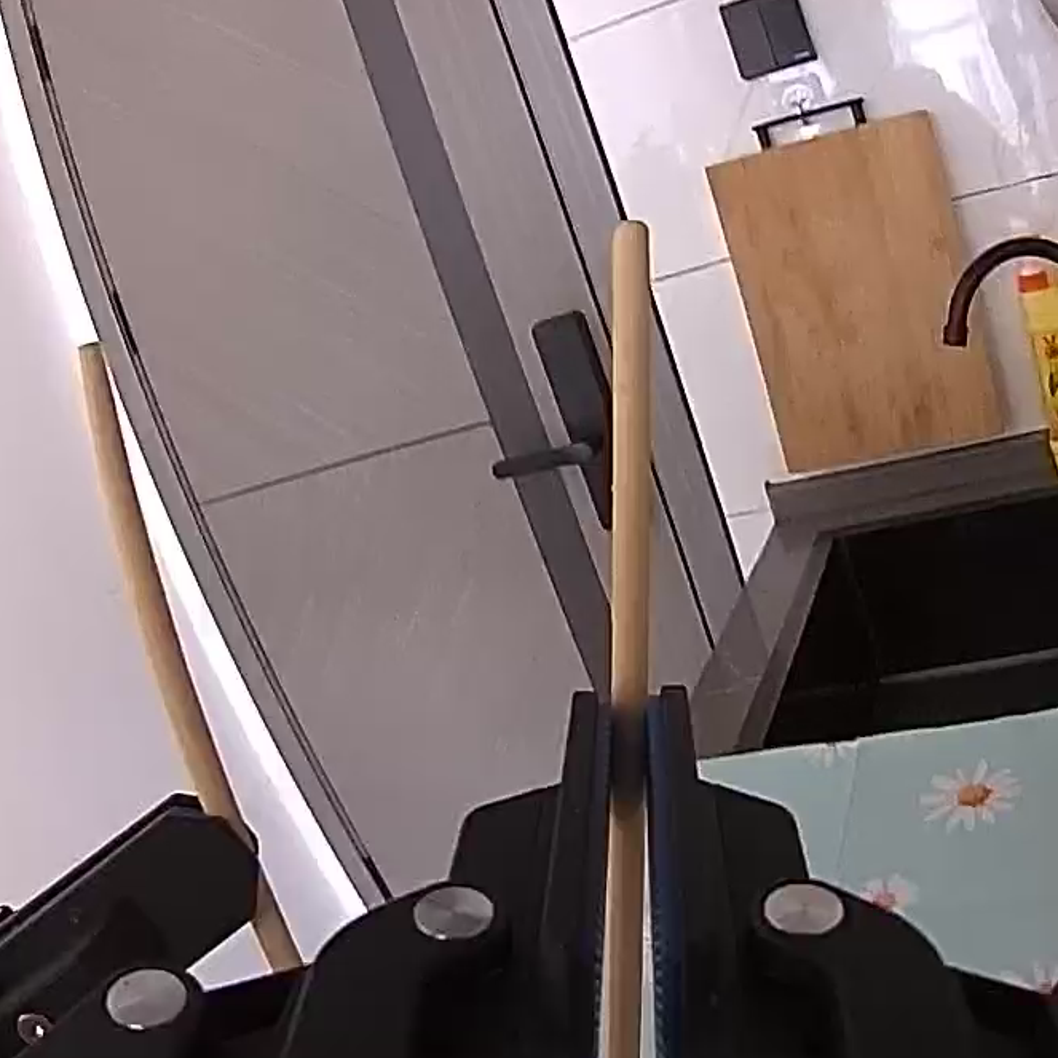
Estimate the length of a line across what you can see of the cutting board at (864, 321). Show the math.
Physical span ≈ 35.7 cm
Opposite edges: (816, 137), (899, 452)
Apparent span = √((899 − 816)² + (452 − 137)²) = 326 px
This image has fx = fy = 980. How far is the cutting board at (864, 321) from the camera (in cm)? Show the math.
Distance from the camera = focal length × physical span ÷ apparent span = 980 × 35.7 ÷ 326 = 107.3 cm
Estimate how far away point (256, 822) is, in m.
1.590
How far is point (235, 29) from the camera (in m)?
1.191
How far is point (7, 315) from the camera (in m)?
1.323
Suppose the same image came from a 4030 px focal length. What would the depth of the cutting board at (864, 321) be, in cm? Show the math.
Distance from the camera = focal length × physical span ÷ apparent span = 4030 × 35.7 ÷ 326 = 441.3 cm
